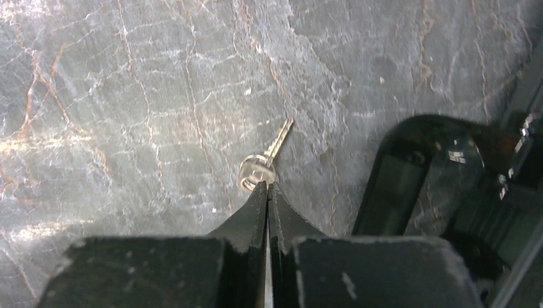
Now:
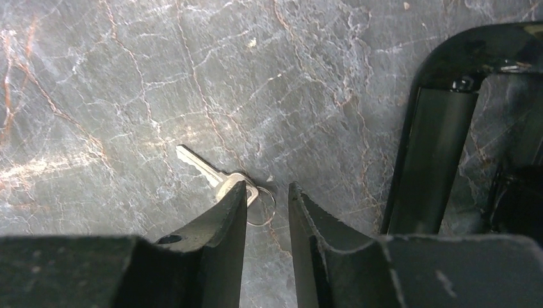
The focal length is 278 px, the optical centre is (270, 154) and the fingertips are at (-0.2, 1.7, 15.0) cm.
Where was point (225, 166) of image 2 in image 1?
[211, 191]
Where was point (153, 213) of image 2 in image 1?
[142, 223]
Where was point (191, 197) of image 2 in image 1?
[178, 214]
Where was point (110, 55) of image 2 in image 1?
[123, 84]
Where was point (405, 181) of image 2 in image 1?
[365, 224]
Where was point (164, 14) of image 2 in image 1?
[175, 57]
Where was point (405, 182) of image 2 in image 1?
[364, 225]
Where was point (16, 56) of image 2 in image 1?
[41, 73]
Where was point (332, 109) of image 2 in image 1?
[309, 156]
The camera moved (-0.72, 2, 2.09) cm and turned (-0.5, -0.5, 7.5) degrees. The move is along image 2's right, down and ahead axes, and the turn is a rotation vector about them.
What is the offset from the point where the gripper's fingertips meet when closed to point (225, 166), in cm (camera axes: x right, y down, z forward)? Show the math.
Same point in image 1: (211, 191)
Lens distortion: small
Without the rotation = (211, 191) rotated by (0.5, 0.5, -7.5) degrees = (219, 196)
Shift in y = 196 − 166 = 30 px
Pixels from centre = 196 − 154 = 42 px
Depth = (focal length × move down − pixels from centre × move ahead) ÷ shift = (278 × 2 − 42 × 2.09) ÷ 30 = (556 − 87.78) ÷ 30 = 468.22 ÷ 30 = 15.6 cm
Right of the camera = (x − centre x) × depth ÷ focal length = (225 − 270) × 15.6 ÷ 278 = -2.5 cm
Down from the camera = (y − centre y) × depth ÷ focal length = (166 − 154) × 15.6 ÷ 278 = 0.7 cm
From the fingertips = (right, down, depth) − fingertips = (-2.5, 0.7, 15.6) − (-0.2, 1.7, 15.0) = (-2.3, -1.0, 0.6) cm
If I closed now, would that point be between the fingertips? maybe
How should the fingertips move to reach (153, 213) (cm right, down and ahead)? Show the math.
Same point in image 1: (142, 223)
Lens distortion: small
Without the rotation = (142, 223) rotated by (0.5, 0.5, -7.5) degrees = (155, 236)
Shift in y = 236 − 213 = 23 px
Pixels from centre = 236 − 154 = 82 px
Depth = (focal length × move down − pixels from centre × move ahead) ÷ shift = (278 × 2 − 82 × 2.09) ÷ 23 = (556 − 171.38) ÷ 23 = 384.62 ÷ 23 = 16.7 cm
Right of the camera = (x − centre x) × depth ÷ focal length = (153 − 270) × 16.7 ÷ 278 = -7.0 cm
Down from the camera = (y − centre y) × depth ÷ focal length = (213 − 154) × 16.7 ÷ 278 = 3.5 cm
From the fingertips = (right, down, depth) − fingertips = (-7.0, 3.5, 16.7) − (-0.2, 1.7, 15.0) = (-6.8, 1.8, 1.7) cm
If I closed now, would that point be between the fingertips? no
